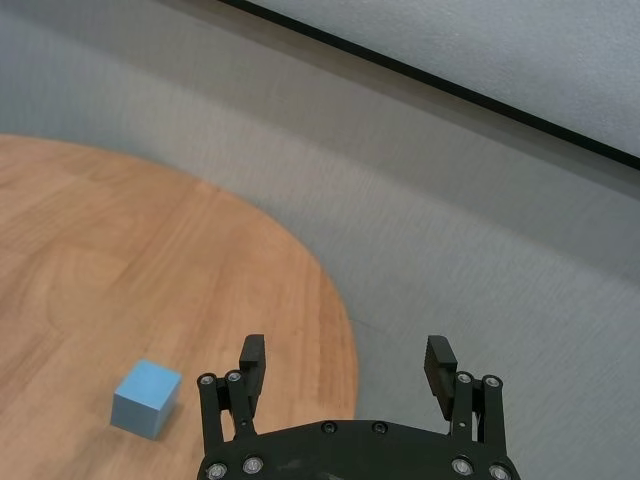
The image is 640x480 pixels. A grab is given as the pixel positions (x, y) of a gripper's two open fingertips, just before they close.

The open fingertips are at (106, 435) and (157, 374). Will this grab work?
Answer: Yes

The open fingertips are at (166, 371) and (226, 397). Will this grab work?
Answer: No

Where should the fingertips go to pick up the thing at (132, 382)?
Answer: [[108, 391], [183, 422]]

